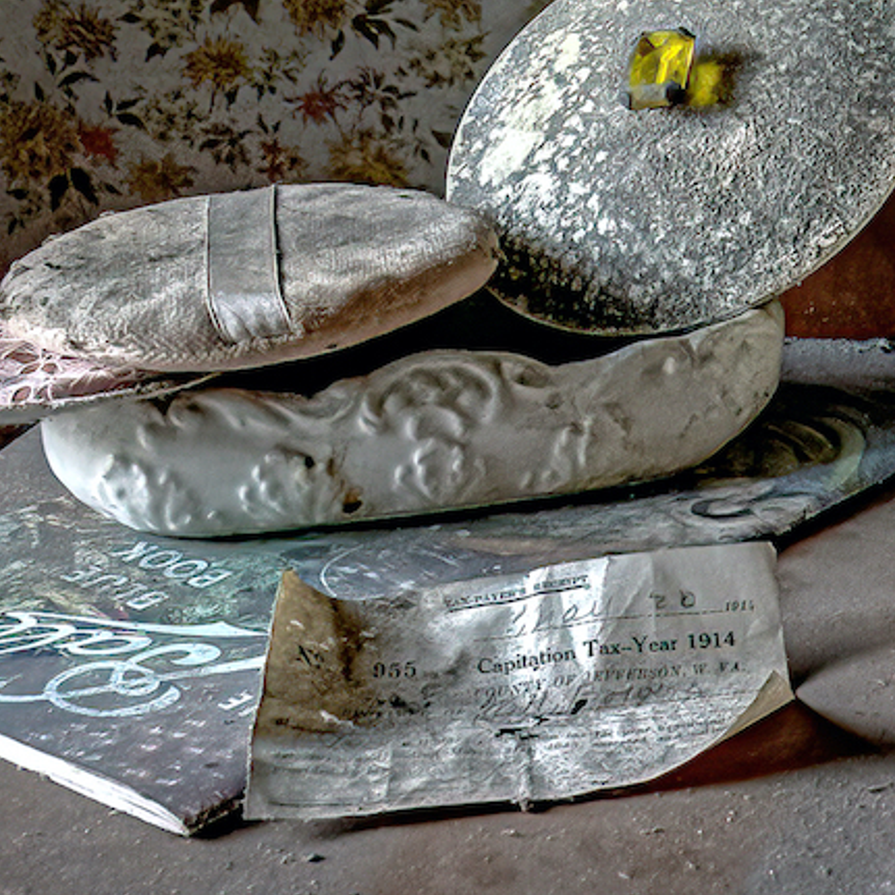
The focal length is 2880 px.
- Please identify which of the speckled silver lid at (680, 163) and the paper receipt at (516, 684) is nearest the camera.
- The paper receipt
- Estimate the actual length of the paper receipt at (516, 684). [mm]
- Approximately 156 mm
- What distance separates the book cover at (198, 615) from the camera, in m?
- Approximately 0.89 m
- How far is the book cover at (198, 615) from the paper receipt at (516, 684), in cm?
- Approximately 11 cm
